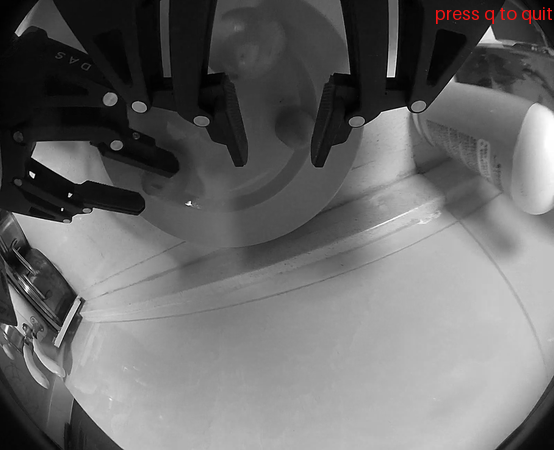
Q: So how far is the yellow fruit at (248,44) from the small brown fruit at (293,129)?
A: 6.6 centimeters
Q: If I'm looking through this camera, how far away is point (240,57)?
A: 8.4 centimeters
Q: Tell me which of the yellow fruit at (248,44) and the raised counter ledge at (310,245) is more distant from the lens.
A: the raised counter ledge
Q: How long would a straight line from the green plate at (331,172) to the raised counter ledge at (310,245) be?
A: 6.0 centimeters
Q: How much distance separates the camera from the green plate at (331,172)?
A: 15.2 centimeters
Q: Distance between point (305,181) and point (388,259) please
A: 8.6 centimeters
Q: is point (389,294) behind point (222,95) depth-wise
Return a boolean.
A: true
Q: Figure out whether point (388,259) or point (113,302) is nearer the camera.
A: point (388,259)
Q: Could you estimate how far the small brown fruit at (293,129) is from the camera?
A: 13.5 centimeters
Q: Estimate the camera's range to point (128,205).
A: 12.7 centimeters
